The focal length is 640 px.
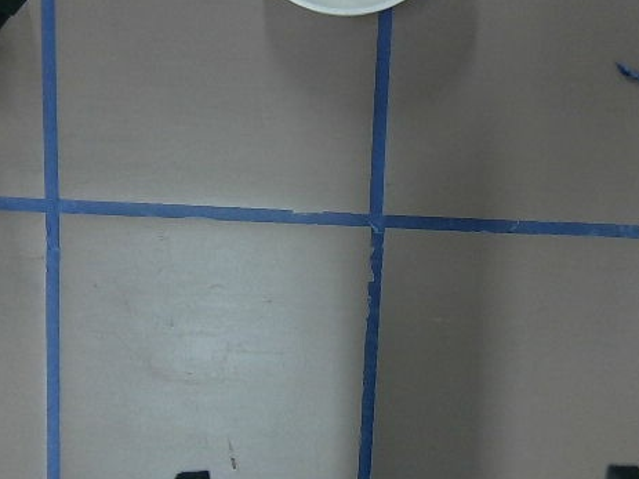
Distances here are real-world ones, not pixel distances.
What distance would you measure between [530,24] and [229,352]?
12.96 inches

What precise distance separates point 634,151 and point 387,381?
0.254 meters

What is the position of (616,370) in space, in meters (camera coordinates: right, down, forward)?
(0.230, 0.102, 0.483)

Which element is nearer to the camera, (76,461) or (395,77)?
(395,77)

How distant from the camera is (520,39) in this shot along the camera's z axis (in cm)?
46.1

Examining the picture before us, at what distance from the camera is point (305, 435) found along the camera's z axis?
0.495 meters

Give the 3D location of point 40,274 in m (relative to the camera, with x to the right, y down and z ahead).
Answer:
(-0.206, 0.026, 0.486)

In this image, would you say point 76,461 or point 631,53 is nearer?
point 631,53

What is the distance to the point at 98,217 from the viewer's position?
0.481 metres

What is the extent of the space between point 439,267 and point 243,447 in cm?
20.6

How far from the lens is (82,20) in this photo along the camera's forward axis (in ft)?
1.530

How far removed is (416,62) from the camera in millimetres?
464

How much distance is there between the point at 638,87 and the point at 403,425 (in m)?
0.309

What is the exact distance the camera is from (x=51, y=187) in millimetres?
479

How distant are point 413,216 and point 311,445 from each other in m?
0.194

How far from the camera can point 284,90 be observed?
1.537 ft

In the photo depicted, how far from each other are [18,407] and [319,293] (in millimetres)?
245

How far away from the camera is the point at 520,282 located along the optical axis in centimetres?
47.8

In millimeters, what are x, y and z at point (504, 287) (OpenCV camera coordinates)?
(140, 37, 479)

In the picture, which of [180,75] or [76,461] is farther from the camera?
[76,461]

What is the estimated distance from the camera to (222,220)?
479 millimetres
